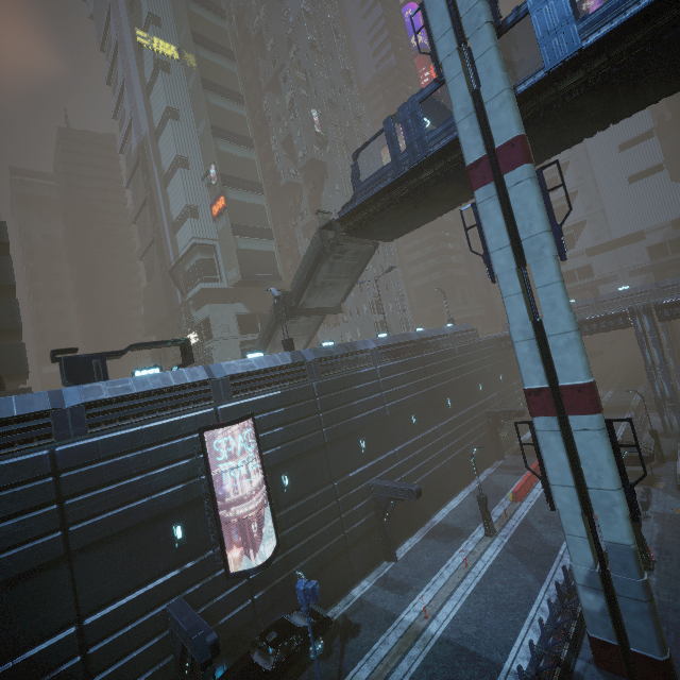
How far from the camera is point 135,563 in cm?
1309

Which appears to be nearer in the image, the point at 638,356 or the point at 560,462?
the point at 560,462

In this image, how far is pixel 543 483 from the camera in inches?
515

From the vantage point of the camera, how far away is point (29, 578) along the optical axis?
36.6 ft

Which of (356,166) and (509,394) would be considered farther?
(509,394)

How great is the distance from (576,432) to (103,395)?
1798 cm

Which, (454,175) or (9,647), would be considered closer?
(9,647)

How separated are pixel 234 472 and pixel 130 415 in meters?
5.23

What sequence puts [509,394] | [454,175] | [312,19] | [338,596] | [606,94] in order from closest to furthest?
[606,94], [454,175], [338,596], [509,394], [312,19]

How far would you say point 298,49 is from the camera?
52.2 m

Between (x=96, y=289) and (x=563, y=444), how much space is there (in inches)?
3705

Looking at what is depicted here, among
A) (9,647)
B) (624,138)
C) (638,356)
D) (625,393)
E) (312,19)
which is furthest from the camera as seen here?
(638,356)

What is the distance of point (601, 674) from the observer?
12.0 metres

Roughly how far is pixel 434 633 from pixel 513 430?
27.9 m

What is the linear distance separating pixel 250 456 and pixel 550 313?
14621 millimetres

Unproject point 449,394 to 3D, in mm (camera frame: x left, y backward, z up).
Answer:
(-9971, -30828, -4961)

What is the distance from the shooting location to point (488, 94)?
41.7ft

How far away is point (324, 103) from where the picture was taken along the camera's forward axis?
49.5 metres

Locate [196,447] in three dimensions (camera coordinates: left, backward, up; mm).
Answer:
(6441, -15211, -4825)

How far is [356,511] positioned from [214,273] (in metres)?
30.4

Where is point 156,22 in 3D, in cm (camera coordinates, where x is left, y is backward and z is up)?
(2195, -4072, 3798)

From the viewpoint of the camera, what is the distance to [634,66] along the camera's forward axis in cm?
1138

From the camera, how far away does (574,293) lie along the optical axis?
67188 mm
